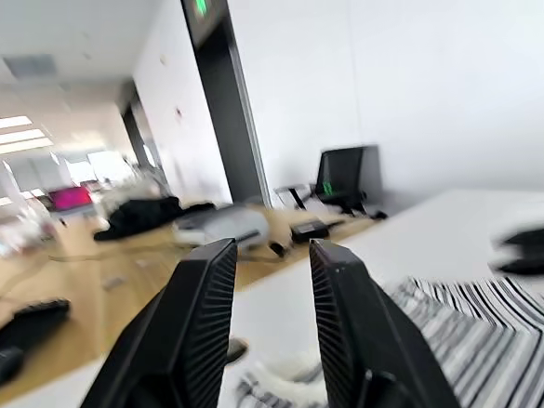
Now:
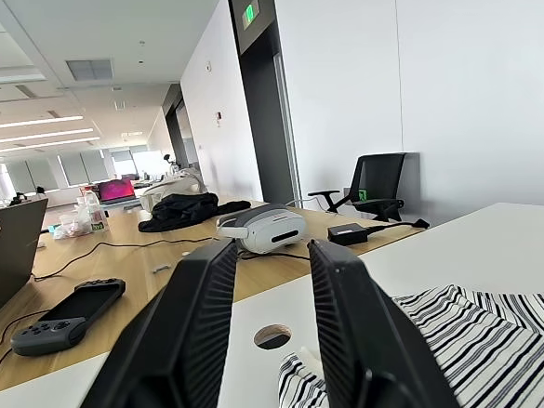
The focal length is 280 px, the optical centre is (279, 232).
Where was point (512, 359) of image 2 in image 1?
[470, 354]
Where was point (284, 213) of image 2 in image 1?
[245, 212]
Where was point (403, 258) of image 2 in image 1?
[364, 253]
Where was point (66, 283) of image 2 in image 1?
[9, 308]
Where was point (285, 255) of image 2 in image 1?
[248, 257]
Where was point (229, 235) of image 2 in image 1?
[187, 241]
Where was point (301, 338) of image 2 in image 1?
[258, 353]
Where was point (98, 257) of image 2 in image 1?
[46, 275]
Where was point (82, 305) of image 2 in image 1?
[20, 333]
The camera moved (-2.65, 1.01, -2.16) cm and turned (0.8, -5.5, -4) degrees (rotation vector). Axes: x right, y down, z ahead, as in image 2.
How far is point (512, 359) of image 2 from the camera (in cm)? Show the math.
In image 1: (470, 354)
Lens distortion: small
Without the rotation = (470, 354) rotated by (-0.8, 5.5, 4) degrees = (504, 383)
Parallax in y = 383 − 359 = 24 px
Pixels from centre = 383 − 232 = 151 px
Depth = (focal length × move down − pixels from centre × move ahead) / parallax = (280 × 1.01 − 151 × (-2.16)) / 24 = (282.8 − (-326.16)) / 24 = 608.96 / 24 = 25.4 cm
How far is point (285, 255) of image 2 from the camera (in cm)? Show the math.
In image 1: (248, 257)
Lens distortion: small
Without the rotation = (248, 257) rotated by (-0.8, 5.5, 4) degrees = (273, 259)
Parallax in x = 273 − 285 = -12 px
Pixels from centre = 273 − 279 = -6 px
Depth = (focal length × move right − pixels from centre × move ahead) / parallax = (280 × (-2.65) − (-6) × (-2.16)) / (-12) = (-742 − 12.96) / (-12) = -754.96 / (-12) = 62.9 cm
